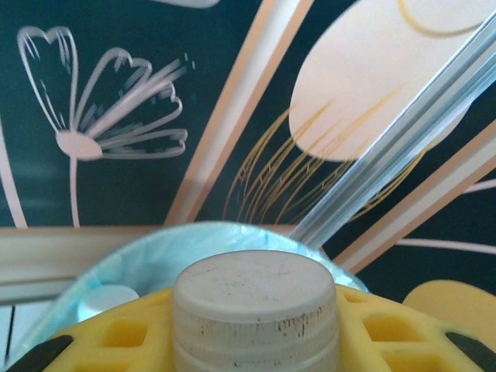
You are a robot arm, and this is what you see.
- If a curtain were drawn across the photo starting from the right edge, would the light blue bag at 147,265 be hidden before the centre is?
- No
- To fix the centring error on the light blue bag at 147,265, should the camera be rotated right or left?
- Left
